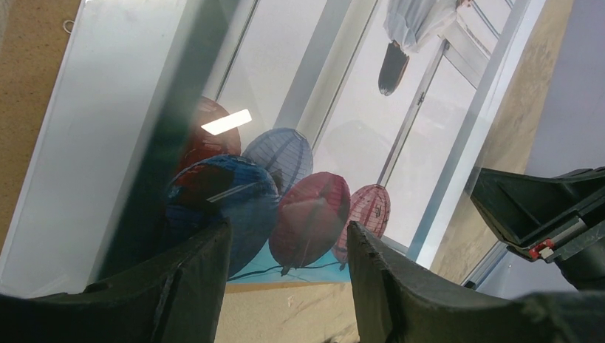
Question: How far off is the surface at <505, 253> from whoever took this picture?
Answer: 595 mm or so.

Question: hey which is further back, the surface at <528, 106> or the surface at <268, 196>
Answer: The surface at <528, 106>, I'd say.

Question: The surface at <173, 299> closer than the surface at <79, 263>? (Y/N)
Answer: Y

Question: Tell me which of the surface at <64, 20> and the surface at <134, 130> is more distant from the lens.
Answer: The surface at <134, 130> is the farther one.

